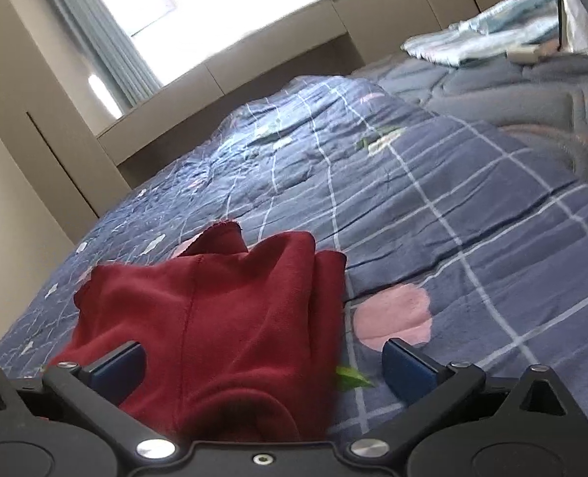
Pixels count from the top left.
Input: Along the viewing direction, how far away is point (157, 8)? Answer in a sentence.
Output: Point (157, 8) is at a depth of 196.0 cm.
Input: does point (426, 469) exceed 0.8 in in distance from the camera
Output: Yes
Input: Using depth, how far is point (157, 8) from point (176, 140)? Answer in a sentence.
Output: A string stretched from point (157, 8) to point (176, 140) would measure 100.1 cm.
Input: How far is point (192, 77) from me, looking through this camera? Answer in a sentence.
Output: In this image, the depth of point (192, 77) is roughly 162.5 cm.
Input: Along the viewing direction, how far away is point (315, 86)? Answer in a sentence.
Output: Looking through the camera, point (315, 86) is about 92.6 cm away.
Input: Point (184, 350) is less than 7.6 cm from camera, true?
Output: No
